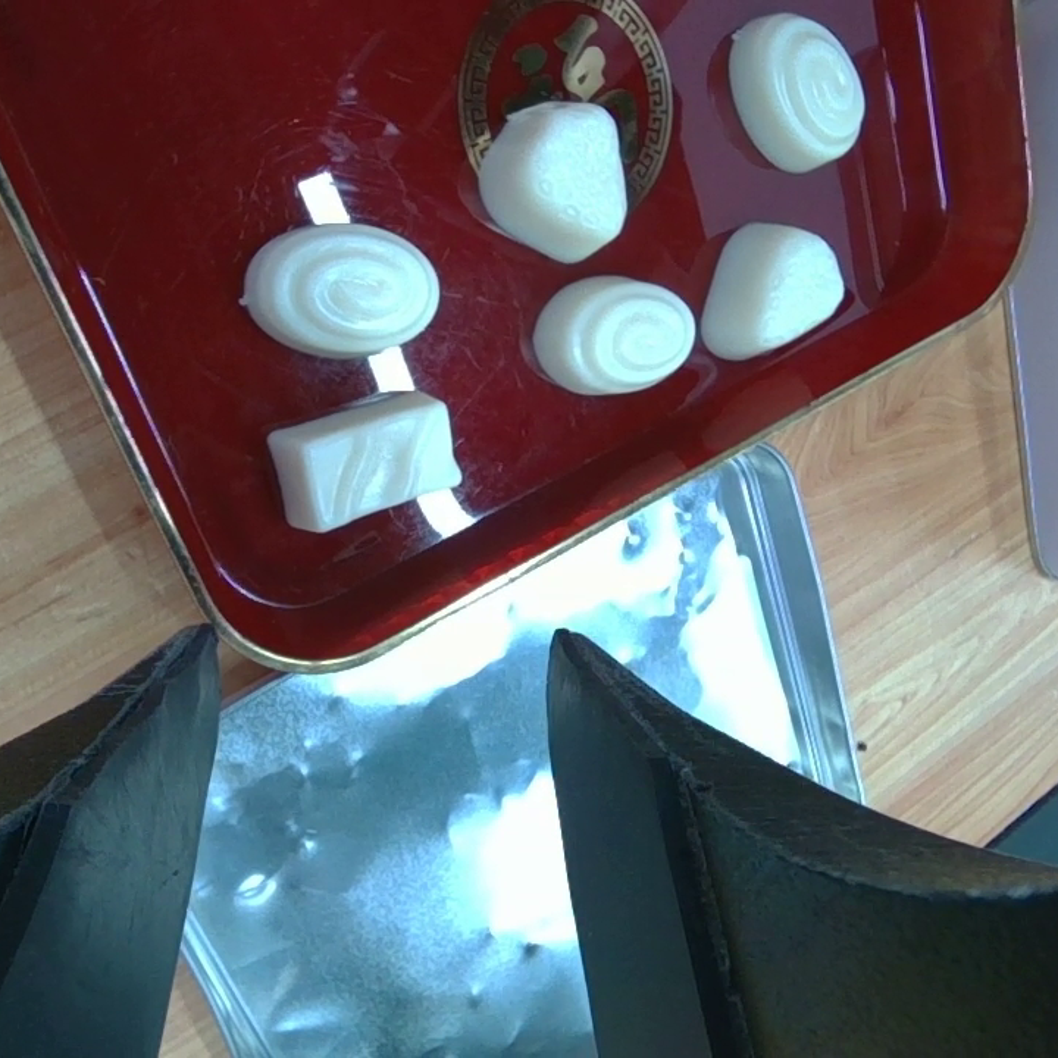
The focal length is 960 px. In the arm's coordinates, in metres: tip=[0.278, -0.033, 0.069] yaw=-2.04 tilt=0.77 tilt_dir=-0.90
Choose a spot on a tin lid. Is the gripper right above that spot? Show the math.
Tin lid: at (494, 795)
Going straight down, the gripper lands at: (278, 576)
Error right in the image ≈ 0.057 m
Error up in the image ≈ -0.062 m
Image right, in the arm's axes = (cos(yaw), sin(yaw)) = (cos(-2.04), sin(-2.04)) = (-0.452, -0.892)
Image up, in the arm's axes = (-sin(yaw), cos(yaw)) = (0.892, -0.452)
Move = error right * image right + error up * image up = 0.057 * (-0.452, -0.892) + (-0.062) * (0.892, -0.452) = (-0.081, -0.023) m
Target = tip + move = (0.278, -0.033) + (-0.081, -0.023) = (0.197, -0.056) m
Length of the move = sqrt((-0.081)^2 + (-0.023)^2) = 0.084 m
Lined up (within 0.02 m)? 0.084 >= 0.02, so no
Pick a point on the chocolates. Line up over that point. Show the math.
Chocolates: at (343, 291)
Going straight down, the gripper lands at: (278, 576)
Error right in the image ≈ 0.009 m
Error up in the image ≈ 0.058 m
Image right, in the arm's axes = (cos(yaw), sin(yaw)) = (cos(-2.04), sin(-2.04)) = (-0.452, -0.892)
Image up, in the arm's axes = (-sin(yaw), cos(yaw)) = (0.892, -0.452)
Move = error right * image right + error up * image up = 0.009 * (-0.452, -0.892) + 0.058 * (0.892, -0.452) = (0.048, -0.034) m
Target = tip + move = (0.278, -0.033) + (0.048, -0.034) = (0.326, -0.067) m
Length of the move = sqrt(0.048^2 + (-0.034)^2) = 0.059 m
Already lined up (within 0.02 m)? 0.059 >= 0.02, so no
